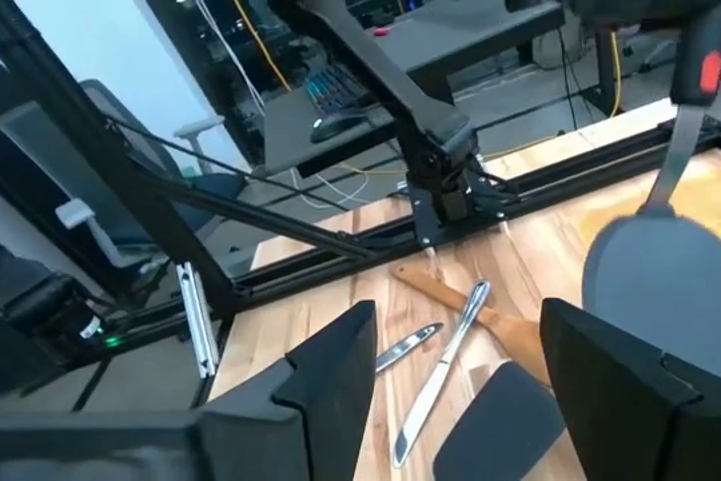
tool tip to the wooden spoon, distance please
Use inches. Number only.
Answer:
14.2
